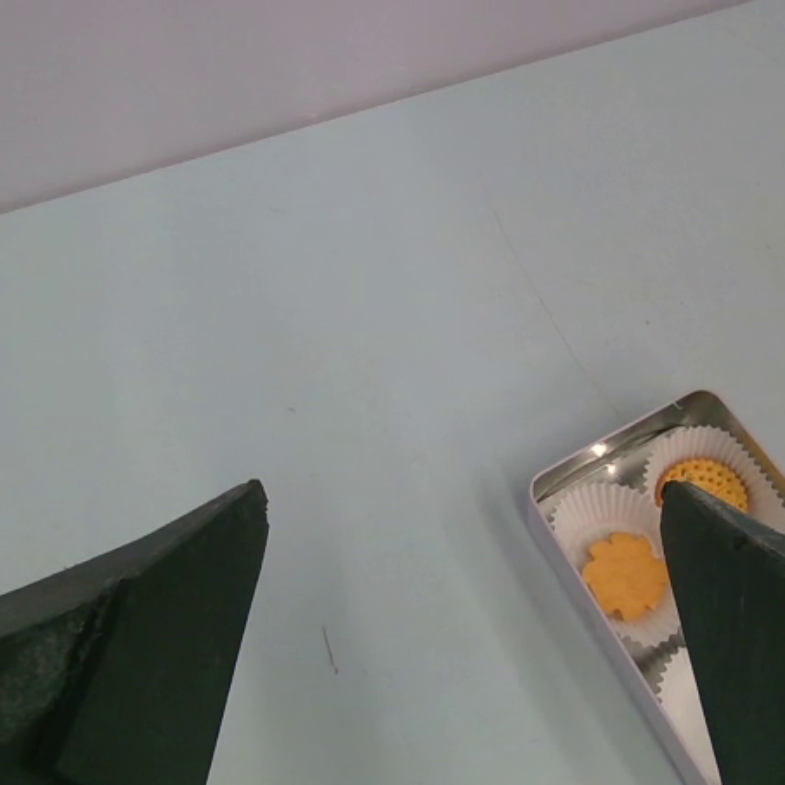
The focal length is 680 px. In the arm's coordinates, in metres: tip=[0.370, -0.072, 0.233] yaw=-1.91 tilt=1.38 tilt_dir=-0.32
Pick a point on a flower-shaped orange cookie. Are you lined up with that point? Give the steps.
Flower-shaped orange cookie: pixel (626, 576)
Spot straight below the gripper: (498, 663)
Gap right in the picture ≈ 0.066 m
Gap up in the picture ≈ 0.038 m
Picture right, in the arm's axes = (cos(yaw), sin(yaw)) = (cos(-1.91), sin(-1.91)) = (-0.333, -0.943)
Picture up, in the arm's axes = (-sin(yaw), cos(yaw)) = (0.943, -0.333)
Move = gap right × picture right + gap up × picture up = 0.066 × (-0.333, -0.943) + 0.038 × (0.943, -0.333) = (0.014, -0.075) m
New position = tip + move = (0.370, -0.072) + (0.014, -0.075) = (0.384, -0.147) m
Length of the move = √(0.014² + (-0.075)²) = 0.076 m
Lined up (within 0.02 m)? 0.076 ≥ 0.02, so no
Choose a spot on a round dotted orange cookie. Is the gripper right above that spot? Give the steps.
Round dotted orange cookie: pixel (714, 477)
Spot straight below the gripper: (498, 663)
Gap right in the picture ≈ 0.119 m
Gap up in the picture ≈ 0.091 m
Picture right, in the arm's axes = (cos(yaw), sin(yaw)) = (cos(-1.91), sin(-1.91)) = (-0.333, -0.943)
Picture up, in the arm's axes = (-sin(yaw), cos(yaw)) = (0.943, -0.333)
Move = gap right × picture right + gap up × picture up = 0.119 × (-0.333, -0.943) + 0.091 × (0.943, -0.333) = (0.046, -0.143) m
New position = tip + move = (0.370, -0.072) + (0.046, -0.143) = (0.416, -0.215) m
Length of the move = √(0.046² + (-0.143)²) = 0.150 m
Lined up (within 0.02 m)? 0.150 ≥ 0.02, so no
